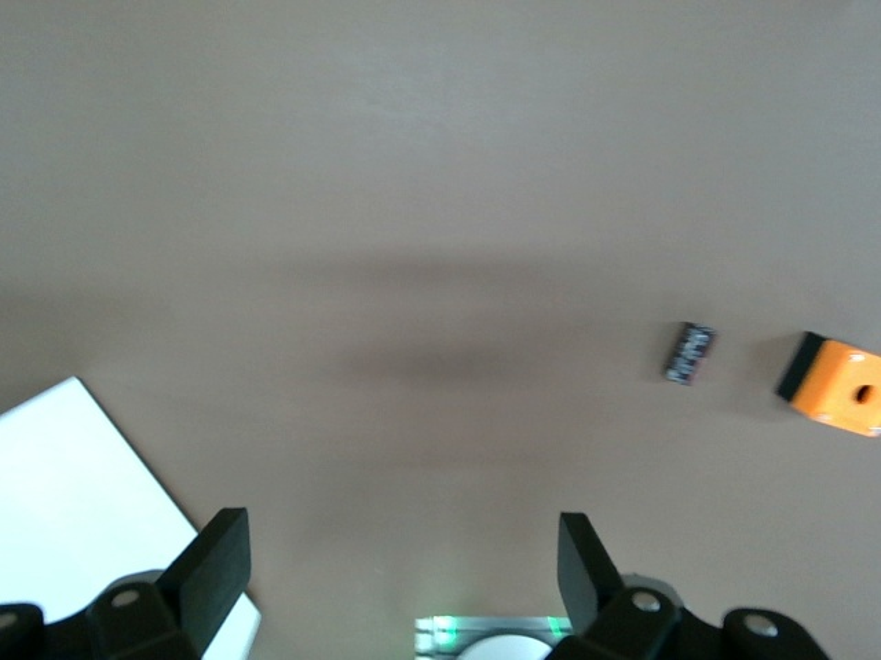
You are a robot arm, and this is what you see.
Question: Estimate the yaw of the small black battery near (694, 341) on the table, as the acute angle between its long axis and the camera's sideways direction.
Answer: 70 degrees

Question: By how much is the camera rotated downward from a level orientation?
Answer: 73 degrees

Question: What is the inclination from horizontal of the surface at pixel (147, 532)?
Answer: 90 degrees

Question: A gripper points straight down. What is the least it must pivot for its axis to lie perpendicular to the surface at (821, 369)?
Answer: 87 degrees

